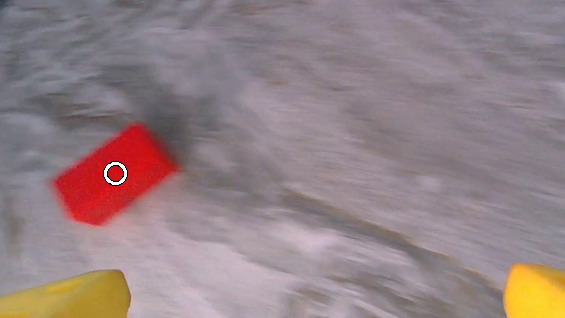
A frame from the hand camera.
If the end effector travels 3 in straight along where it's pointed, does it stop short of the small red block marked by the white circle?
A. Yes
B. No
A
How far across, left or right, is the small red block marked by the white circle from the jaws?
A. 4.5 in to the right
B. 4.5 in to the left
B
